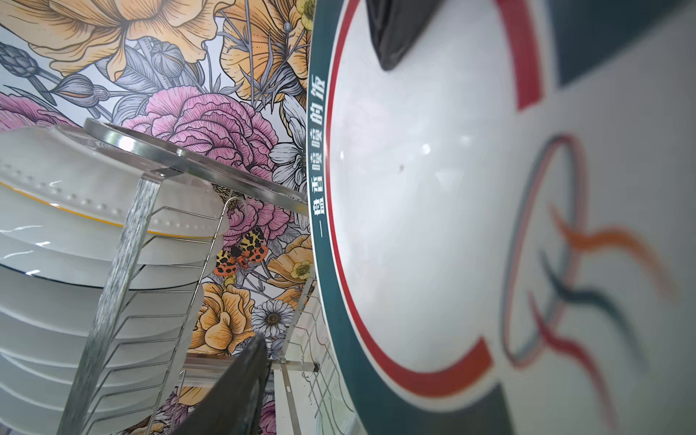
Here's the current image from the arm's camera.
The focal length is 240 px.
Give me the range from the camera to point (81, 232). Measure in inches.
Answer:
Around 6.9 inches
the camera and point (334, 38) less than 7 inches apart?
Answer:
Yes
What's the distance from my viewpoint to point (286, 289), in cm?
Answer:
Around 67.4 centimeters
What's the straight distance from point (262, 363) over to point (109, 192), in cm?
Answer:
Around 19.2 centimeters
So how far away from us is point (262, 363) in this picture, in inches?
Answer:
Around 3.2 inches
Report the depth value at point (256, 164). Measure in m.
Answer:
Around 0.528 meters
